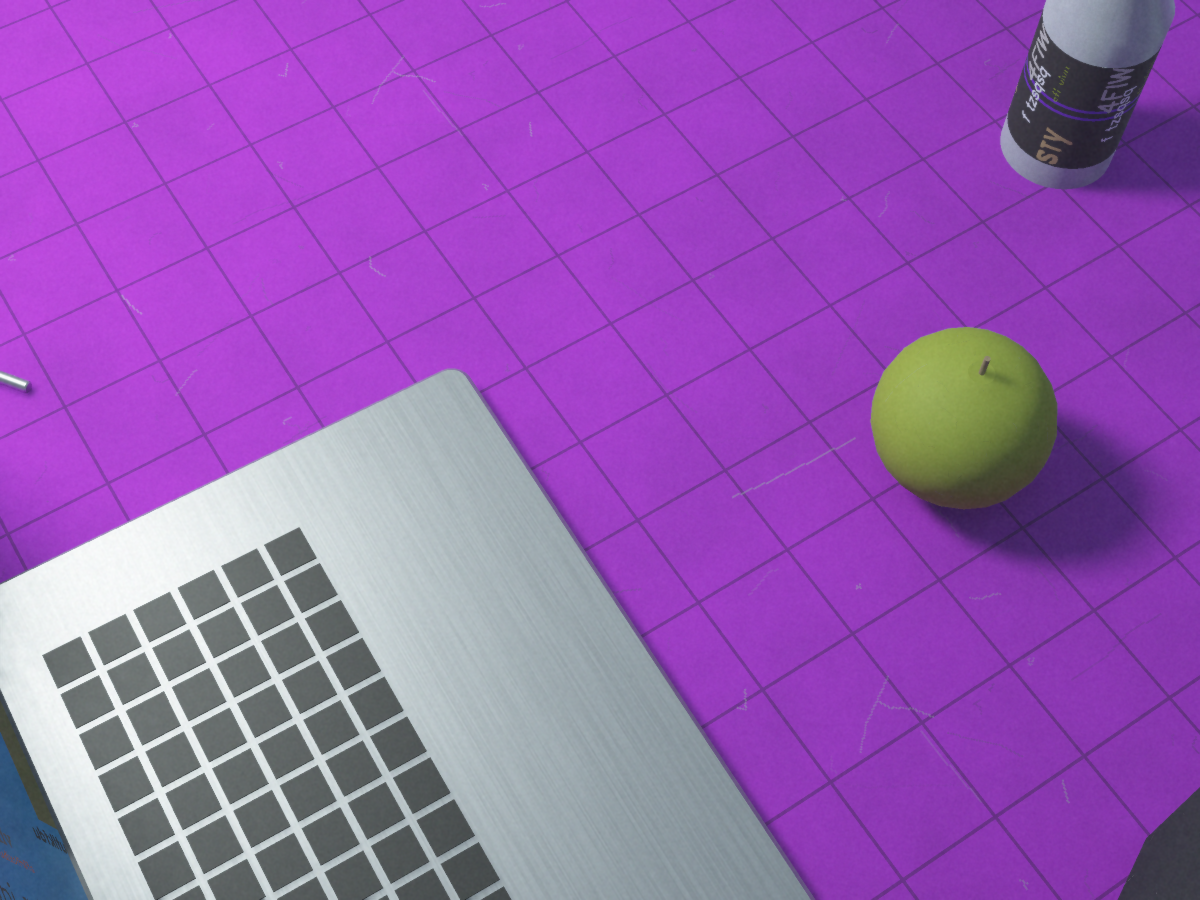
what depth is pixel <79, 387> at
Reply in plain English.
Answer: Looks like 71.0 centimetres.
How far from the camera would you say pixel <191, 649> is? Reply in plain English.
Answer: 63.5 centimetres or so.
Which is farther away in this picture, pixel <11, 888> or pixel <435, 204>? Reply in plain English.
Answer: Pixel <435, 204> is deeper.
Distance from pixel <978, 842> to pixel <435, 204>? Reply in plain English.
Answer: It's about 37.6 centimetres.
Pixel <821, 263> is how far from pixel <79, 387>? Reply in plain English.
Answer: About 33.8 centimetres, straight-line.
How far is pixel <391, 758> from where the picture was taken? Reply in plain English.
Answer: It's about 61.4 centimetres away.
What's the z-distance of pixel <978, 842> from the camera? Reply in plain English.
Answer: Looks like 61.5 centimetres.
